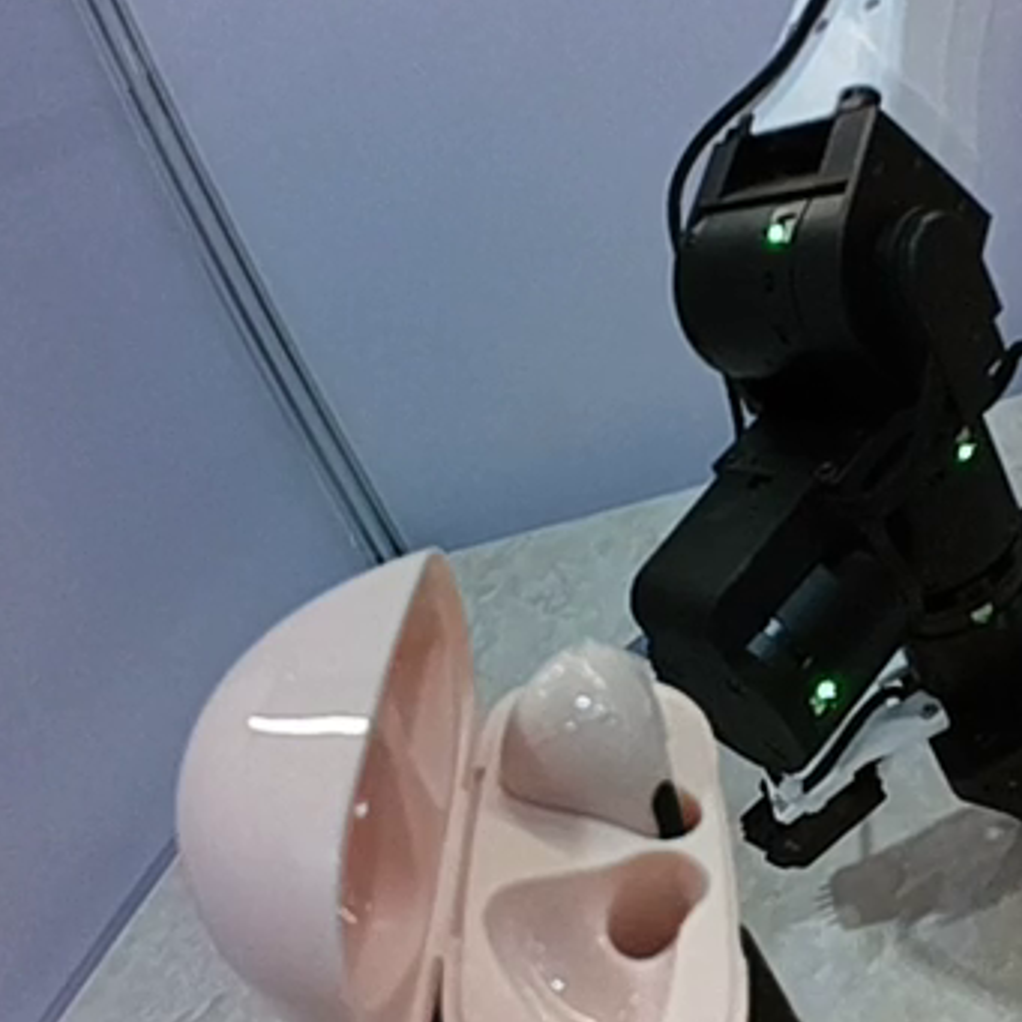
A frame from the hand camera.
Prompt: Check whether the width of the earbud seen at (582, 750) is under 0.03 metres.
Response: Yes

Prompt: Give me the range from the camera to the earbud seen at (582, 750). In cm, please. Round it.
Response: 8 centimetres

